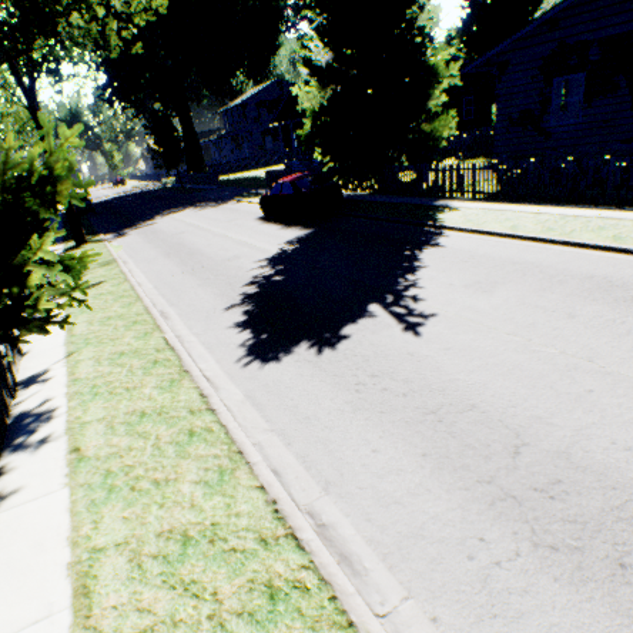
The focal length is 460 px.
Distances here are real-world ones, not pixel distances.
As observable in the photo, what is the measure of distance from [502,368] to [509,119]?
1647 cm

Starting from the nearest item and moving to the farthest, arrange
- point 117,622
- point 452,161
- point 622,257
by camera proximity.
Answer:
point 117,622 → point 622,257 → point 452,161

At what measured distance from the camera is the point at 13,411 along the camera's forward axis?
695 cm

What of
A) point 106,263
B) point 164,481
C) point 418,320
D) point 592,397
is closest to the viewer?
point 164,481

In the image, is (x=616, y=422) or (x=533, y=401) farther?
(x=533, y=401)

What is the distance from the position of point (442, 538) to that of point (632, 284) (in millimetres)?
6738

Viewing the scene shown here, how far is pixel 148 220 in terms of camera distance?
94.8ft

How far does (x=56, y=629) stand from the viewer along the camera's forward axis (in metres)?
3.32

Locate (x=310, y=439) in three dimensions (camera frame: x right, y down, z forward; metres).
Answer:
(-0.09, 1.51, 5.43)

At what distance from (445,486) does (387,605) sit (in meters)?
1.40

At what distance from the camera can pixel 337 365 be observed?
7.10 metres

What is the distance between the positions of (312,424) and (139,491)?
220 cm

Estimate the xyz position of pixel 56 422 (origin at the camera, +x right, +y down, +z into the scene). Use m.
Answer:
(-3.88, 1.59, 6.41)

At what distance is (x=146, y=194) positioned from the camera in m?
52.5

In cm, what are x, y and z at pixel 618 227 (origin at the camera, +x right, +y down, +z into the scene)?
(694, -199, 1134)

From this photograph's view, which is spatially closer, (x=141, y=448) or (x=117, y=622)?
(x=117, y=622)

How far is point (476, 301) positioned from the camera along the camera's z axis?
8.67 meters

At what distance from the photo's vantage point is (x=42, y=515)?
4.58 meters

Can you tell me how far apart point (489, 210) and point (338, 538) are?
44.2 feet

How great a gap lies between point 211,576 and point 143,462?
6.72ft

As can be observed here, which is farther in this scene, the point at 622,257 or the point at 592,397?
the point at 622,257

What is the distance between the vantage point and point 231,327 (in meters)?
9.32

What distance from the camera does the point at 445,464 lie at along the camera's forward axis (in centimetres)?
474
